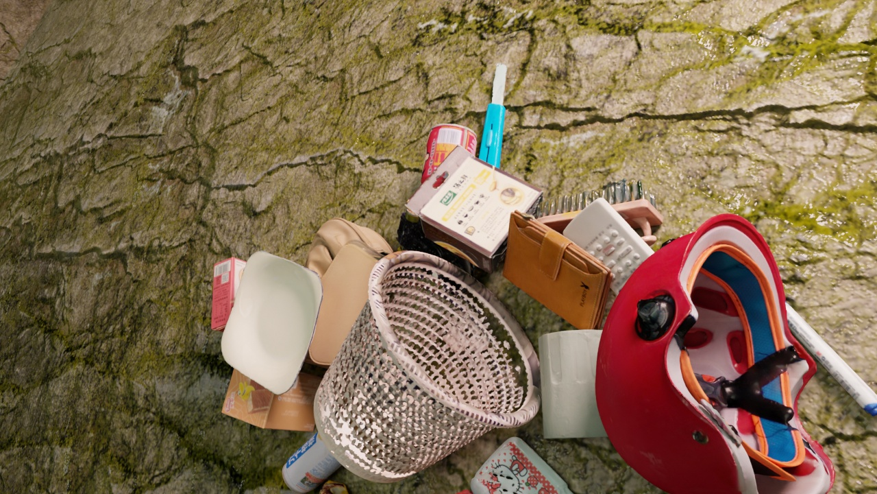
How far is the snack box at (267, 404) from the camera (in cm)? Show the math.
Edge pixels: (225, 395), (313, 401)
True size: about 12.3 cm
Apparent size = sqrt((313 - 225)^2 + (401 - 395)^2) = 88 px
Focal length: about 630 px
Distance = focal length * true size / apparent size = 630 * 12.3 / 88 = 88.1 cm
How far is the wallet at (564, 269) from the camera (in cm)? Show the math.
Edge pixels: (507, 238), (605, 307)
True size: about 13.0 cm
Apparent size = sqrt((605 - 507)^2 + (307 - 238)^2) = 120 px
Distance = focal length * true size / apparent size = 630 * 13.0 / 120 = 68.2 cm
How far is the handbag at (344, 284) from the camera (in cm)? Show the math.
Edge pixels: (375, 232), (307, 360)
True size: about 19.9 cm
Apparent size = sqrt((375 - 307)^2 + (360 - 232)^2) = 145 px
Distance = focal length * true size / apparent size = 630 * 19.9 / 145 = 86.5 cm
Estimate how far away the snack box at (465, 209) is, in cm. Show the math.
Edge pixels: (408, 200), (502, 253)
True size: about 13.1 cm
Apparent size = sqrt((502 - 408)^2 + (253 - 200)^2) = 108 px
Distance = focal length * true size / apparent size = 630 * 13.1 / 108 = 76.4 cm
